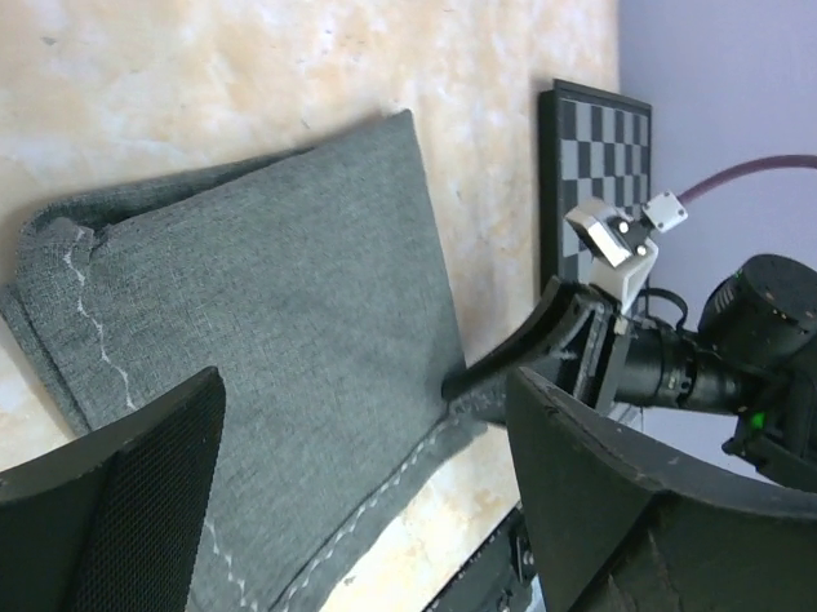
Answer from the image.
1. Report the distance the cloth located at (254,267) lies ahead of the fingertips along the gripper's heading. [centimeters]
~11.1 centimeters.
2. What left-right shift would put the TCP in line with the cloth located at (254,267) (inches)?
Left 2.1 inches.
